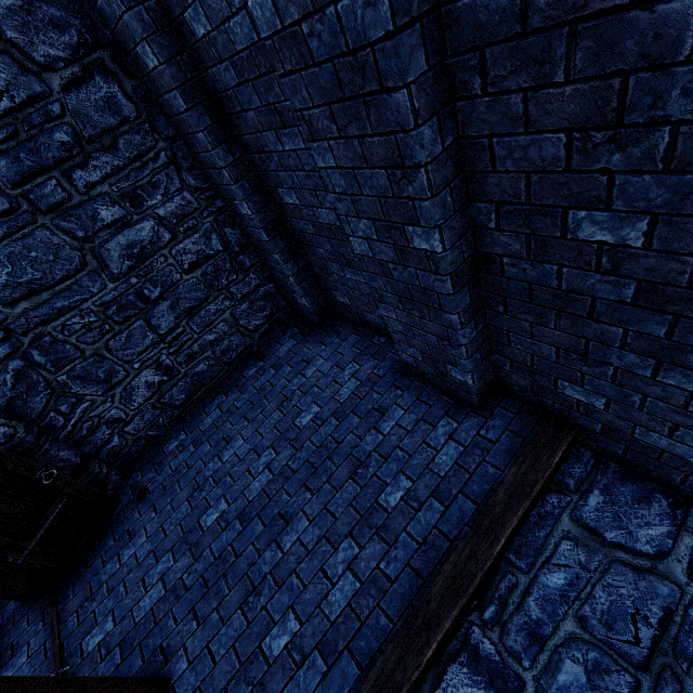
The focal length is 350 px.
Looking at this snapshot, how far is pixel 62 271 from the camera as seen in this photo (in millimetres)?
3703

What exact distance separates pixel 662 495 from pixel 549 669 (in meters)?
1.59

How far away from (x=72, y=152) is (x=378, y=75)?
344 centimetres

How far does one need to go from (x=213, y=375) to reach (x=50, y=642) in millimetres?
3326

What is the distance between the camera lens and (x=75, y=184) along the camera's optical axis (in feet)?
11.6

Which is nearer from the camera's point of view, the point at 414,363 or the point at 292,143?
the point at 292,143

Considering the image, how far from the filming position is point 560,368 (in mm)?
2676

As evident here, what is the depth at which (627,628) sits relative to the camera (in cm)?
240

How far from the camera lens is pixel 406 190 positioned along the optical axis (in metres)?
2.05

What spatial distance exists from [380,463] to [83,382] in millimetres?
3675

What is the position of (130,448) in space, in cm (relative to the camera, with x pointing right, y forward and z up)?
(-302, 485, -143)

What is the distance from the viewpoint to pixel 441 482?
10.5 feet

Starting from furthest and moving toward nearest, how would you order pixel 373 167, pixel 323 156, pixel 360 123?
pixel 323 156
pixel 373 167
pixel 360 123

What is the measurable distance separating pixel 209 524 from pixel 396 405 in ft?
8.11

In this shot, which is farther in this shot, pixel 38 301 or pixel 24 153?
pixel 38 301

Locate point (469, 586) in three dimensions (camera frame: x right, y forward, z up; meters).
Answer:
(0.92, 2.59, -1.79)

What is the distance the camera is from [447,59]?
167 centimetres

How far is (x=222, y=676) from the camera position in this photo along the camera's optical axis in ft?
9.40

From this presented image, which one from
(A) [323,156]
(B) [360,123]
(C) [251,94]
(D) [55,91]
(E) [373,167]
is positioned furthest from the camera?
(D) [55,91]

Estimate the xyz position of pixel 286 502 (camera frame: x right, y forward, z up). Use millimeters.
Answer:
(-637, 3670, -1657)

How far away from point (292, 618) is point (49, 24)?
5.59 m

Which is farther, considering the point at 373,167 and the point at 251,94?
the point at 251,94

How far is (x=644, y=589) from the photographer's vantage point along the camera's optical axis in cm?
249
